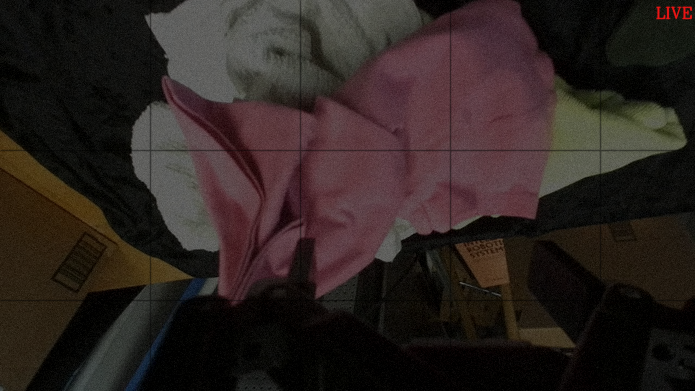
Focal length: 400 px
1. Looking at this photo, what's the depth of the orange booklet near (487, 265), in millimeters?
Approx. 1046 millimeters
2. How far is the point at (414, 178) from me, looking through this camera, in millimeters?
Approx. 279 millimeters
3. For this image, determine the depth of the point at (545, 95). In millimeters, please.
Approx. 258 millimeters
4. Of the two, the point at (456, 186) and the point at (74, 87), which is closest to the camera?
The point at (456, 186)
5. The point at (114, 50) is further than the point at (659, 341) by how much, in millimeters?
Approx. 230 millimeters
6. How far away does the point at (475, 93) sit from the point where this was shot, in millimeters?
Approx. 249 millimeters
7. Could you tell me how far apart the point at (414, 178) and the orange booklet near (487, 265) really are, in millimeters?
Approx. 852 millimeters
